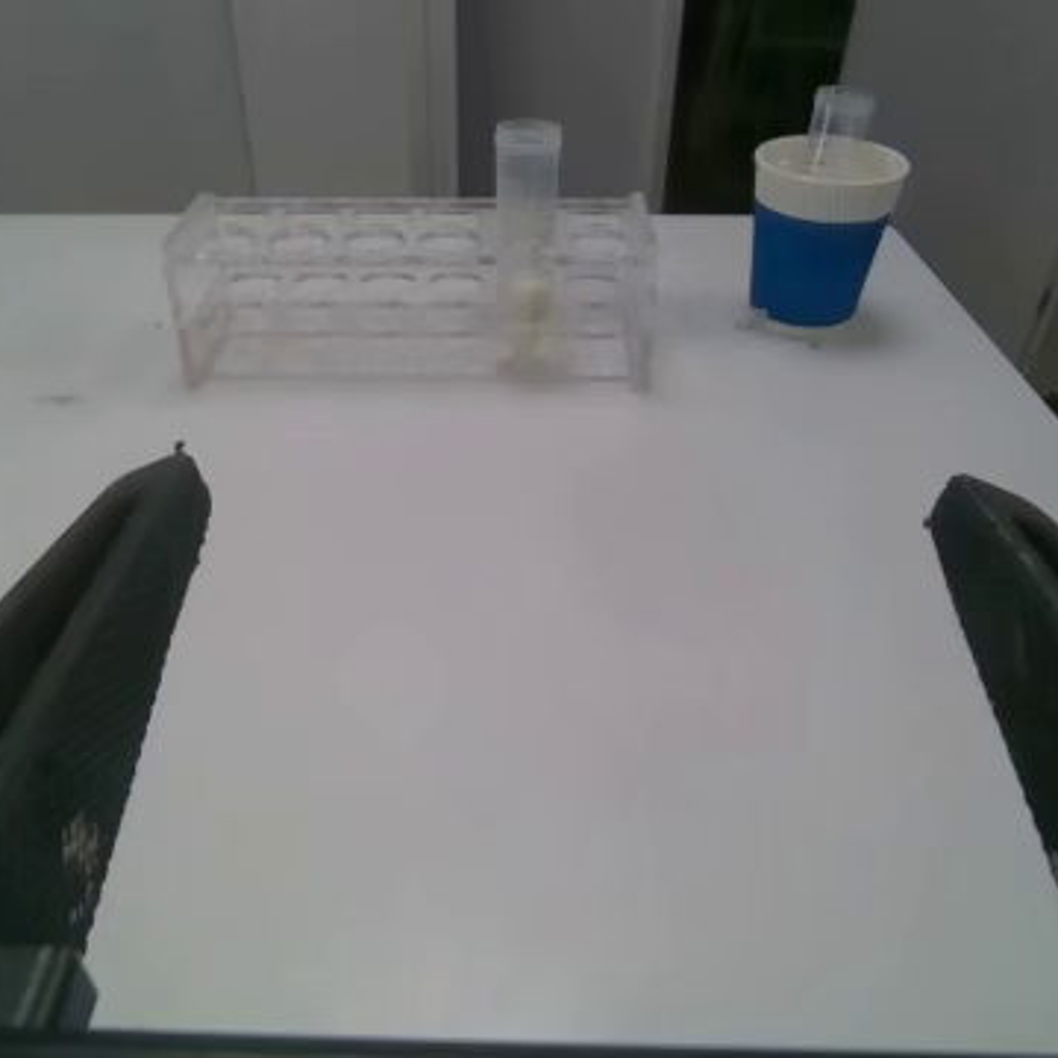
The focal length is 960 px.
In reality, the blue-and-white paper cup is 62 mm wide.
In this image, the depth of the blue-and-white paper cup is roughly 476 mm.
